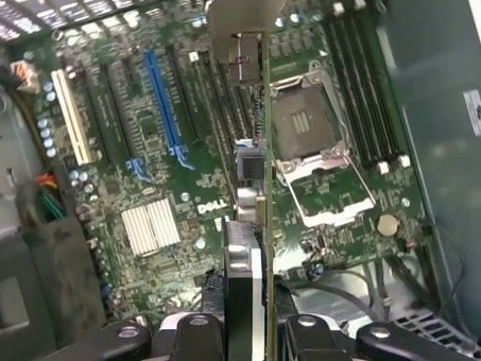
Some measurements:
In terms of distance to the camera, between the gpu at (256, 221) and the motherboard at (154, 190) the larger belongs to the motherboard.
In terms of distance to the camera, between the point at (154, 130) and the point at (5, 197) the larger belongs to the point at (154, 130).
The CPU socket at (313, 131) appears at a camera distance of 38.5 cm.
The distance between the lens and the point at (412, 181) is 39.6 cm.
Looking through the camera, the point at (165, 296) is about 39.0 cm away.
